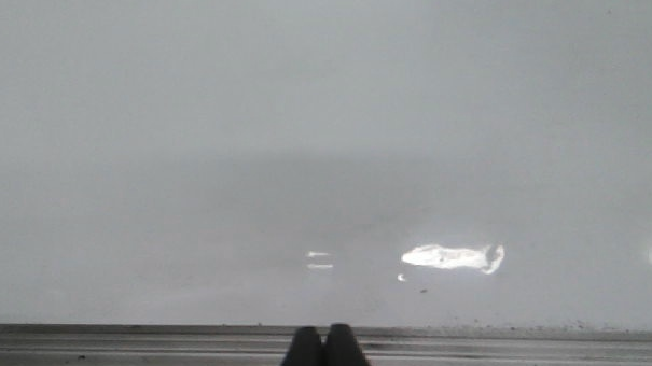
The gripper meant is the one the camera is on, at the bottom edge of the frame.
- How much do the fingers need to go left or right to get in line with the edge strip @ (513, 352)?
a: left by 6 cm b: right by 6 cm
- b: right by 6 cm
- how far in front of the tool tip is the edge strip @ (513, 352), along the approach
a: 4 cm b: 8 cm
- a: 4 cm
